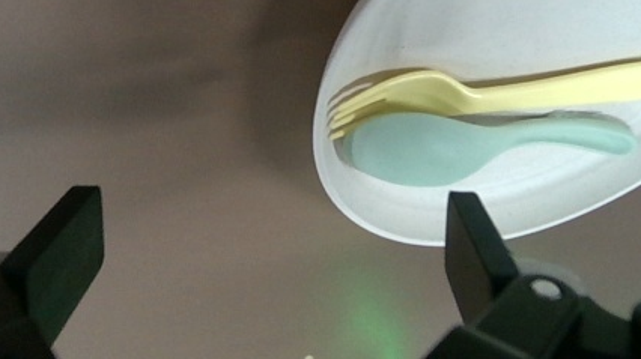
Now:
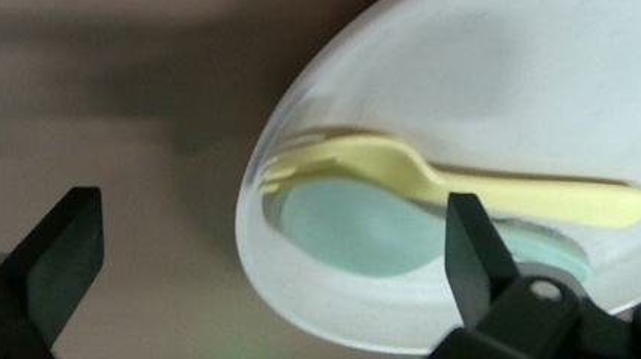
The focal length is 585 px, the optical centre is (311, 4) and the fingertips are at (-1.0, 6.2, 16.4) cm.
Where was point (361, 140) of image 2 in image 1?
[403, 78]
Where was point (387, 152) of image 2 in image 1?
[427, 83]
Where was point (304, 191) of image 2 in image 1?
[366, 130]
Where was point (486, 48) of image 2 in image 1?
out of view
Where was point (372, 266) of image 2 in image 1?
[437, 178]
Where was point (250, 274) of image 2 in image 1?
[339, 205]
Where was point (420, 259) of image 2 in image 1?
[476, 163]
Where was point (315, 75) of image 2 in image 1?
[349, 37]
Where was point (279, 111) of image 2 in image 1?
[328, 73]
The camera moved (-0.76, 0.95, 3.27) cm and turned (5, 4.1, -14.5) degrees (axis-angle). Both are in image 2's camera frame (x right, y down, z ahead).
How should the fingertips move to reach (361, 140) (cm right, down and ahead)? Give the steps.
Same point in image 1: (403, 78)
Lens distortion: small
Corrected for the turn = (403, 78) rotated by (-5, -4.1, 14.5) degrees = (334, 145)
Disparity in x = 334 - 361 = -27 px
Pixels from centre = 334 - 311 = 23 px
Depth = (focal length * move right - pixels from centre * move ahead) / disparity = (585 * (-0.76) - 23 * 3.27) / (-27) = (-444.6 - 75.21) / (-27) = -519.81 / (-27) = 19.3 cm
Right of the camera = (x - centre x) * depth / focal length = (361 - 311) * 19.3 / 585 = 1.6 cm
Down from the camera = (y - centre y) * depth / focal length = (140 - 4) * 19.3 / 585 = 4.5 cm
Offset = (right, down, depth) - fingertips = (1.6, 4.5, 19.3) - (-1.0, 6.2, 16.4) = (2.6, -1.7, 2.9) cm
If I closed now, would that point be between the fingertips? no
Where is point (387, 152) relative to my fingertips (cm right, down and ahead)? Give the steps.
Same point in image 1: (427, 83)
Lens distortion: small
Corrected for the turn = (427, 83) rotated by (-5, -4.1, 14.5) degrees = (356, 156)
Disparity in x = 356 - 387 = -31 px
Pixels from centre = 356 - 311 = 45 px
Depth = (focal length * move right - pixels from centre * move ahead) / disparity = (585 * (-0.76) - 45 * 3.27) / (-31) = (-444.6 - 147.15) / (-31) = -591.75 / (-31) = 19.1 cm
Right of the camera = (x - centre x) * depth / focal length = (387 - 311) * 19.1 / 585 = 2.5 cm
Down from the camera = (y - centre y) * depth / focal length = (152 - 4) * 19.1 / 585 = 4.8 cm
Offset = (right, down, depth) - fingertips = (2.5, 4.8, 19.1) - (-1.0, 6.2, 16.4) = (3.5, -1.4, 2.7) cm
If I closed now, would that point be between the fingertips? no
